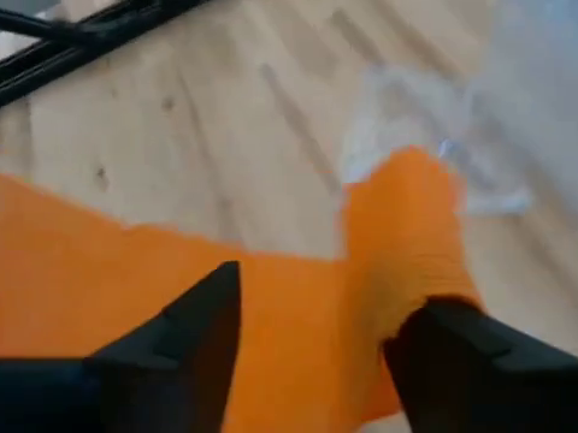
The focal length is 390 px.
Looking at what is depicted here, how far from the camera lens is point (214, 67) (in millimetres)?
488

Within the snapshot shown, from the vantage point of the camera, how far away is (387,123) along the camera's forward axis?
1.315 ft

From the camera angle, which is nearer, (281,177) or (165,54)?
(281,177)

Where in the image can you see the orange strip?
[407, 229]

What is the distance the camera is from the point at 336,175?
38.7 centimetres

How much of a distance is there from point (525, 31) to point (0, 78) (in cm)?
68.4

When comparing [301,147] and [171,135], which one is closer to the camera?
[301,147]

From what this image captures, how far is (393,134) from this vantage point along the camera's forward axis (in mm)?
394

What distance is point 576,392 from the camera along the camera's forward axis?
46 millimetres

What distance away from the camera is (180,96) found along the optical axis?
48.0 centimetres

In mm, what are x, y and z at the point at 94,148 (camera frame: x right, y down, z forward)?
(-240, -84, 472)

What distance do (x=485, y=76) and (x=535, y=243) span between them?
0.594ft

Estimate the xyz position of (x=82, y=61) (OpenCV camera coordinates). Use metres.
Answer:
(-0.296, -0.221, 0.543)

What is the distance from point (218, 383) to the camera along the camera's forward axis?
76 millimetres

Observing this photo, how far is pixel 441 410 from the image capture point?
7.4 centimetres

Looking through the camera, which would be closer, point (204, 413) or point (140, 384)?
point (140, 384)

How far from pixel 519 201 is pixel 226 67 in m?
0.354

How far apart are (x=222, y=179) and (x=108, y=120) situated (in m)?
0.194
